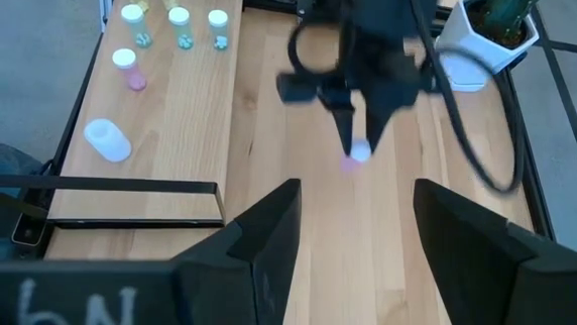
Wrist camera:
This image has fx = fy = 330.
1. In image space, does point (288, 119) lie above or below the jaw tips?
above
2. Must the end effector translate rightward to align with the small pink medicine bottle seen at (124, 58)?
nope
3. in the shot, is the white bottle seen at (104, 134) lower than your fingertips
nope
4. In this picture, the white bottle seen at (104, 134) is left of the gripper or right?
left
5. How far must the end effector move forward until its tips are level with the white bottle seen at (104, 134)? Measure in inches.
9.7 inches
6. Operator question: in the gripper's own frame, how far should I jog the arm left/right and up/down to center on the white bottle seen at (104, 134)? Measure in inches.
10.1 inches to the left / 2.6 inches down
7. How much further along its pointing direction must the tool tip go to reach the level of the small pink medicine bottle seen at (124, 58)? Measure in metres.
0.320 metres
